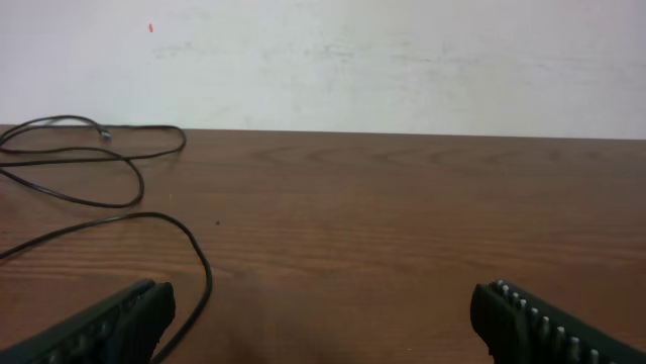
Measured in 3D, the distance from the surface at (x=128, y=282) to the surface at (x=143, y=93) is 0.380 m.
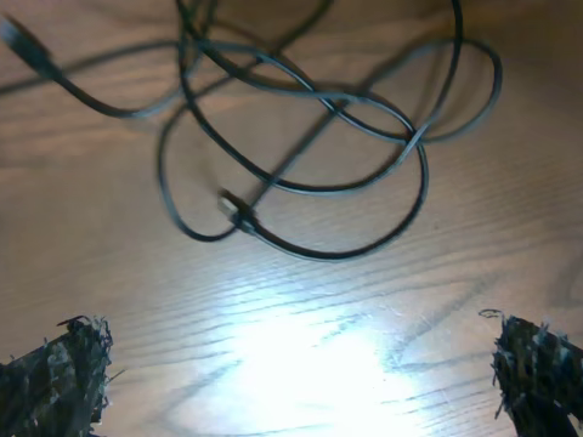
Measured in 3D, the distance from the surface at (x=269, y=145) to the surface at (x=514, y=295) is 0.223 m.
